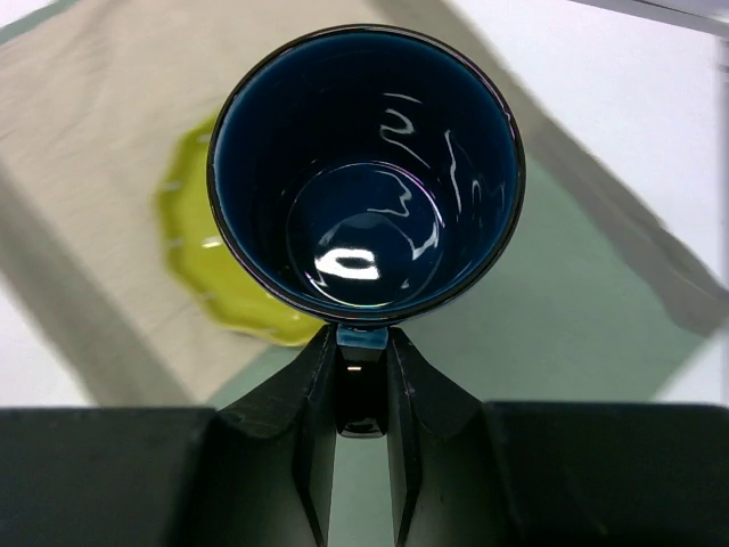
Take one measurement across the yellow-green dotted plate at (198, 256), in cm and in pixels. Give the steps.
Actual size ≈ 14.6 cm
Edges: (173, 159), (268, 340)
Size in pixels = √((268 - 173)² + (340 - 159)²) = 204 px
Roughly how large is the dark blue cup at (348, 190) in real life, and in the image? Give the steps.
Actual size ≈ 8.3 cm
Edges: (258, 281), (474, 65)
Size in pixels = √((474 - 258)² + (281 - 65)²) = 305 px
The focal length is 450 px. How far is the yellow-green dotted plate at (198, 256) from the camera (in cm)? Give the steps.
Distance from the camera = focal length × actual size / size in pixels = 450 × 14.6 / 204 = 32.2 cm
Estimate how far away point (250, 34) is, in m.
0.367
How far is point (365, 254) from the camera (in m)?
0.163
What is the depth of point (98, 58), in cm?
34.8
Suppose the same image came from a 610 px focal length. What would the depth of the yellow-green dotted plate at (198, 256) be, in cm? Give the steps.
Distance from the camera = focal length × actual size / size in pixels = 610 × 14.6 / 204 = 43.7 cm
